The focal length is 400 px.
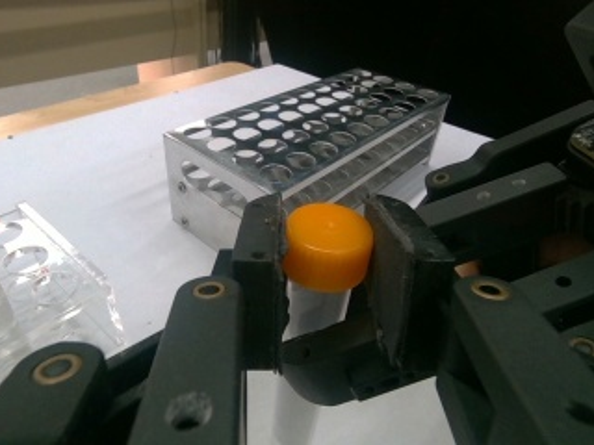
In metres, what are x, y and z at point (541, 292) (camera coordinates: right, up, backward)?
(0.053, -0.015, -0.089)

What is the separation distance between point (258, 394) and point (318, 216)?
150mm

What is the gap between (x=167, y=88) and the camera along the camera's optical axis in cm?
57.0

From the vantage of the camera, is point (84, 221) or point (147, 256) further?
point (84, 221)

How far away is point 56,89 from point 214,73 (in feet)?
5.419

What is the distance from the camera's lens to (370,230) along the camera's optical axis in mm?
86

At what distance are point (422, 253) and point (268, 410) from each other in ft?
0.544

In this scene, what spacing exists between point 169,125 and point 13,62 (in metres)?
1.260

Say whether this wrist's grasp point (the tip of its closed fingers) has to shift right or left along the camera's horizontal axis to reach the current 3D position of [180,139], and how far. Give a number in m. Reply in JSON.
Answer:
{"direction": "left", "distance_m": 0.082}

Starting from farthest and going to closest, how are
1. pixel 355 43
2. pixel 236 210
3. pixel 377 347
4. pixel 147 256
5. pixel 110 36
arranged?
pixel 110 36, pixel 355 43, pixel 147 256, pixel 236 210, pixel 377 347

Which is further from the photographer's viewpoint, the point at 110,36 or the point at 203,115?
the point at 110,36

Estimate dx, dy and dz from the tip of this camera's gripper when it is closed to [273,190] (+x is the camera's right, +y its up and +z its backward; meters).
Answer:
(-0.019, 0.020, -0.113)

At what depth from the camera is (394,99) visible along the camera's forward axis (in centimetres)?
35.2

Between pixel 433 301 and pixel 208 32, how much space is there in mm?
1924

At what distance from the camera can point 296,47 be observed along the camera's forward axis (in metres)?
1.410

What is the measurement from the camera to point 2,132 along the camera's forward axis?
430 millimetres

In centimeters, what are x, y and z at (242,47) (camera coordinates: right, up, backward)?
(-20.4, 65.3, -149.0)

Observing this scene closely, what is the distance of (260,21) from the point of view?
1476mm

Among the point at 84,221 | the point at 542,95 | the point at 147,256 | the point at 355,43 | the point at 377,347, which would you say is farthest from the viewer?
the point at 355,43

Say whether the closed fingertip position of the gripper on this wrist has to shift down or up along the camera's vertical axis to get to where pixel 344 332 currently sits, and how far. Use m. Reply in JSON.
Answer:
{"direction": "down", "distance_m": 0.025}

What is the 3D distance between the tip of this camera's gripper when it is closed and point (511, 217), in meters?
0.058

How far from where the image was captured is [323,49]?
52.26 inches

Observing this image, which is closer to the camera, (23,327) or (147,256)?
(23,327)

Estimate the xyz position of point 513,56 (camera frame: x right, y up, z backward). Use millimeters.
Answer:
(503, 387, -950)

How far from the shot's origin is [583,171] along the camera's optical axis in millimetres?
112

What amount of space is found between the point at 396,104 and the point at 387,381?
28.8 cm

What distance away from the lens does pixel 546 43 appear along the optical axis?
89.5 cm
